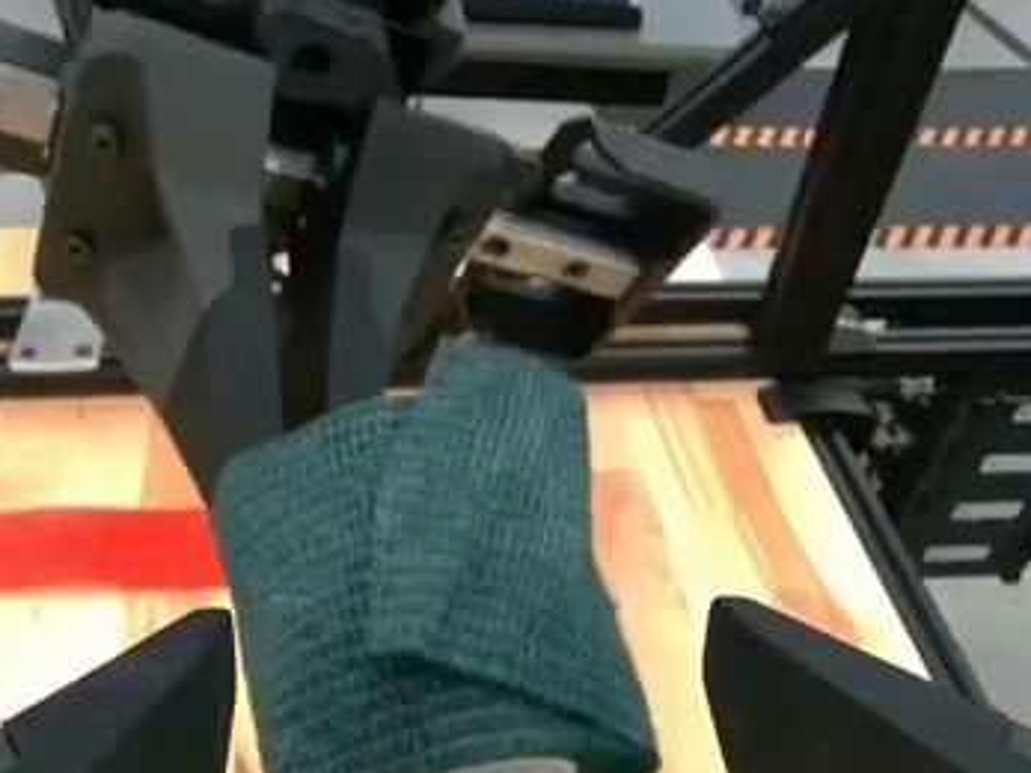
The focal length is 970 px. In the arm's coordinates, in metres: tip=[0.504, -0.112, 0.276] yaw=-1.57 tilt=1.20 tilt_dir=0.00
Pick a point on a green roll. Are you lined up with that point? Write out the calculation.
Green roll: at (438, 628)
Going straight down, the gripper lands at: (471, 666)
Gap right in the image ≈ -0.004 m
Gap up in the image ≈ 0.003 m
Image right, in the arm's axes = (cos(yaw), sin(yaw)) = (cos(-1.57), sin(-1.57)) = (0.001, -1.000)
Image up, in the arm's axes = (-sin(yaw), cos(yaw)) = (1.000, 0.001)
Move = gap right × image right + gap up × image up = -0.004 × (0.001, -1.000) + 0.003 × (1.000, 0.001) = (0.003, 0.004) m
Target = tip + move = (0.504, -0.112) + (0.003, 0.004) = (0.507, -0.108) m
Length of the move = √(0.003² + 0.004²) = 0.005 m
Lined up (within 0.02 m)? 0.005 < 0.02, so yes
